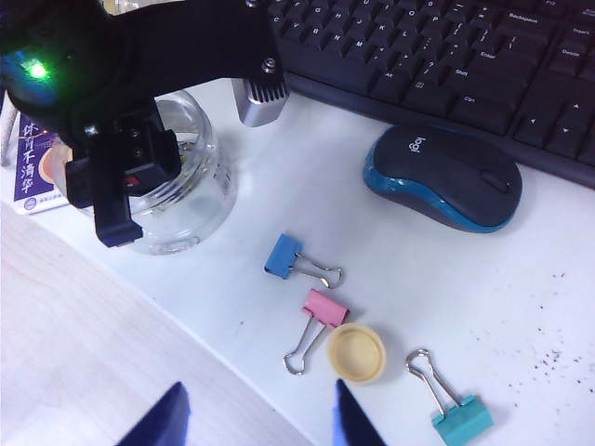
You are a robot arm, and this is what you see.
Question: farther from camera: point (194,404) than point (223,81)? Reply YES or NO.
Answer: NO

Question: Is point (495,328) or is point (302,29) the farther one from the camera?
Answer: point (302,29)

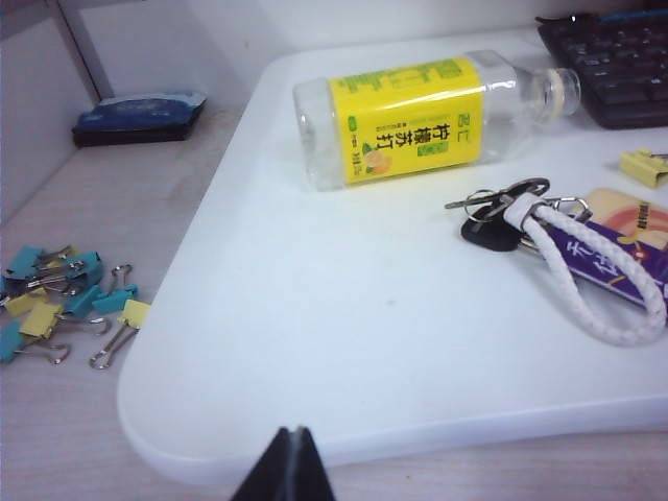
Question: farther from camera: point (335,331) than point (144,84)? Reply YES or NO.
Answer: NO

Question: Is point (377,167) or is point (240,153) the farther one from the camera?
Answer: point (240,153)

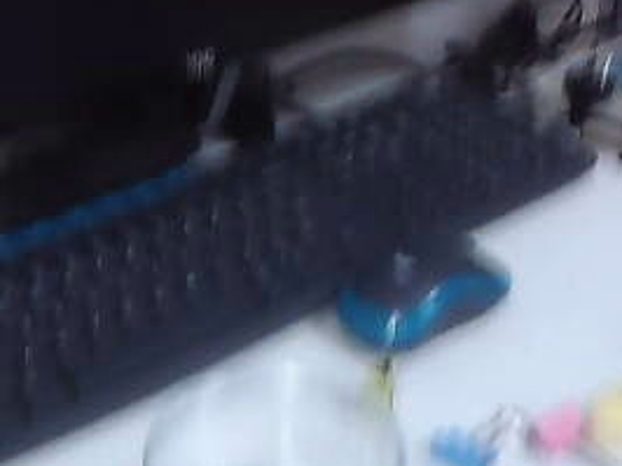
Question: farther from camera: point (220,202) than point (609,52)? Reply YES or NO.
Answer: NO

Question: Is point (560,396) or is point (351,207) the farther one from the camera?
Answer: point (351,207)

